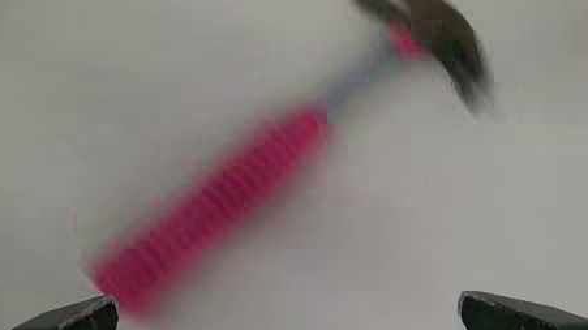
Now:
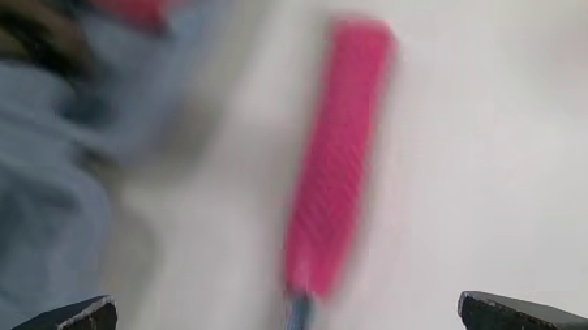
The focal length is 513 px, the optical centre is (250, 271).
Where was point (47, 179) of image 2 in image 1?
out of view
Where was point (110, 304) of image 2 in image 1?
on the gripper
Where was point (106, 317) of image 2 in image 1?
on the gripper
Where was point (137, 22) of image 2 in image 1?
out of view
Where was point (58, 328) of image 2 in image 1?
on the gripper
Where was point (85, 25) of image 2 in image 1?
out of view
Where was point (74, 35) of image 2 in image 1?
out of view
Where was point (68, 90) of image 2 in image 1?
out of view
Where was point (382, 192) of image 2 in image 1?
[27, 42]
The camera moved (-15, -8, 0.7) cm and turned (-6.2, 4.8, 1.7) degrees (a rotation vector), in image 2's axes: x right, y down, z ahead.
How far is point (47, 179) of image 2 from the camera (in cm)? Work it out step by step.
Same point in image 1: out of view, so can't triangulate
Estimated depth ≈ 14.4 cm
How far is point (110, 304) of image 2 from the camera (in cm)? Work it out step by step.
Same point in image 1: it moves with the camera, so can't triangulate
Estimated depth ≈ 9.9 cm
